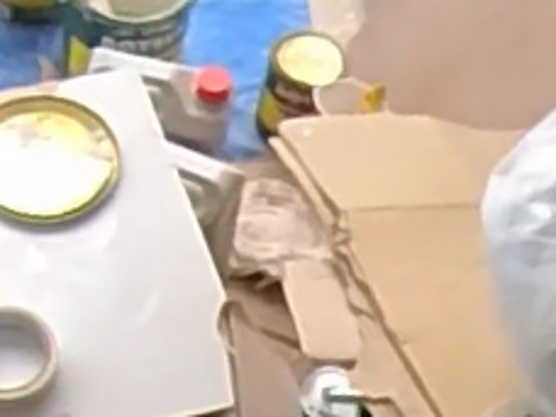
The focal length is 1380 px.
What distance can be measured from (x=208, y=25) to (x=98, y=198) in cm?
72.1

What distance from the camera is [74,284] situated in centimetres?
130.4

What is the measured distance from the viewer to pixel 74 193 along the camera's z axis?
1.352 m

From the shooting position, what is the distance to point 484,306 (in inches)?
47.28

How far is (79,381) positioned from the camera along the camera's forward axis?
122.2cm

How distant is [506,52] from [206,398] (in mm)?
692

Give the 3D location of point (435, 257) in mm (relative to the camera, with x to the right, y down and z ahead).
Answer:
(135, 42, 1216)

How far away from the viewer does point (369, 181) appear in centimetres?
134.5

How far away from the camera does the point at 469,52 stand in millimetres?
1747

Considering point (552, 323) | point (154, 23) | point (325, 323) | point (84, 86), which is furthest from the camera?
point (154, 23)

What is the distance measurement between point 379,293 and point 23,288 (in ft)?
1.137

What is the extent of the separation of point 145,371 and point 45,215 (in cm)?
21.2

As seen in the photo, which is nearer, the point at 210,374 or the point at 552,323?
the point at 552,323

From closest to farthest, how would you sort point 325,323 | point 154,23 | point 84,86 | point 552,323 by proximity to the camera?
point 552,323 < point 325,323 < point 84,86 < point 154,23

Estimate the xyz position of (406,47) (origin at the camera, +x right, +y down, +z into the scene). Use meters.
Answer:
(0.165, -0.209, 1.832)

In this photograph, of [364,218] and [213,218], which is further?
[213,218]

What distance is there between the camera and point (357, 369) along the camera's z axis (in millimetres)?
1125

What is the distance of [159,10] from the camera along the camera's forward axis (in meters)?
1.872

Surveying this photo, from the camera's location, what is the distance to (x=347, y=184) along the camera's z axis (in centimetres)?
134.6

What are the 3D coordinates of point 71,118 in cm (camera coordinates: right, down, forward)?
(-20.9, -9.2, 139.5)

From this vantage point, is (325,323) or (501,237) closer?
(501,237)

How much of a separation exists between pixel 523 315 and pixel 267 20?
1191mm

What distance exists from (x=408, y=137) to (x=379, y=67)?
1.611ft
